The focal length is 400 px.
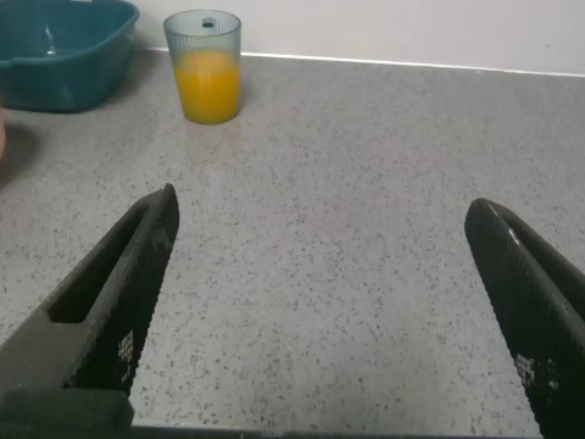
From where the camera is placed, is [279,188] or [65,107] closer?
[279,188]

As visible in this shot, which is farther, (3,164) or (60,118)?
(60,118)

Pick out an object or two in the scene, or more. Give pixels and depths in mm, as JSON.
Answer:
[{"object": "cup", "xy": [205, 65], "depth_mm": 430}]

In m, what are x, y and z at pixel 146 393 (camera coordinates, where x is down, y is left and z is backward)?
(0.113, 0.095, -0.254)

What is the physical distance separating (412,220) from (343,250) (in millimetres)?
81

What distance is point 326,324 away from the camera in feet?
0.971

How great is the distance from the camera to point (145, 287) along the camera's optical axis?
0.314ft

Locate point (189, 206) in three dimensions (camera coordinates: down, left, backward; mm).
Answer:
(-12, 99, -382)

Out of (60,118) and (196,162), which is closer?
(196,162)

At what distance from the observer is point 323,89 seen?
56.1 centimetres

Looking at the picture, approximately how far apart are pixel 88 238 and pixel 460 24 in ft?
1.914

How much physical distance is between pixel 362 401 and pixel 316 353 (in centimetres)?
4.4

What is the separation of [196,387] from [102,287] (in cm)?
19.8

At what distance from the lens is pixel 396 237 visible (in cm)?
36.4

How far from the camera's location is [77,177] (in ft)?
1.330

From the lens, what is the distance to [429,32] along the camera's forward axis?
23.64 inches

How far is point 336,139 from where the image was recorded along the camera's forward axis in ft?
1.554

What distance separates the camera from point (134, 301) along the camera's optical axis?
8.9 centimetres
